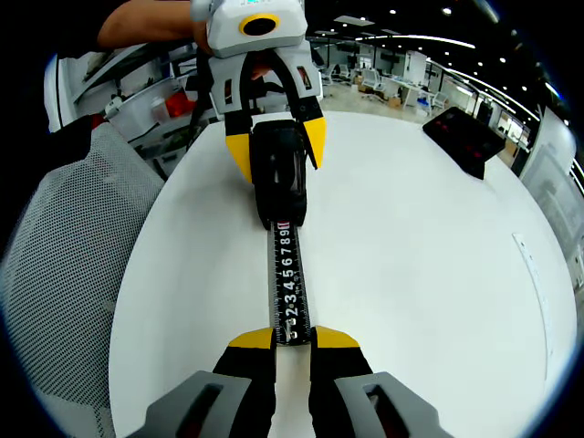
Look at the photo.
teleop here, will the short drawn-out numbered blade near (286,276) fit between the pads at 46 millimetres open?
Yes
